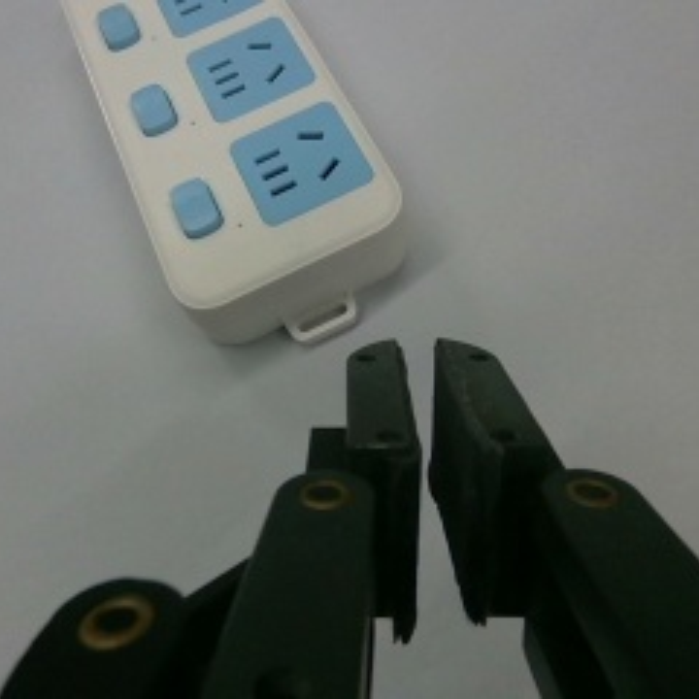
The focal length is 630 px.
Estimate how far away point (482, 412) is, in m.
0.084
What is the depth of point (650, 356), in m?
0.182
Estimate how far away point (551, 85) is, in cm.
22.3
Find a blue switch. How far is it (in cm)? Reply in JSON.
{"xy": [196, 211], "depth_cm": 18.0}
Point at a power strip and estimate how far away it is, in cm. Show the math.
Location: (266, 190)
Endpoints: (136, 191), (351, 109)
Span in pixels = sqrt((351 - 136)**2 + (191 - 109)**2) = 230 px
Actual span ~ 6.9 cm
Depth = focal length * actual span / span in pixels = 630 * 6.9 / 230 = 18.9 cm
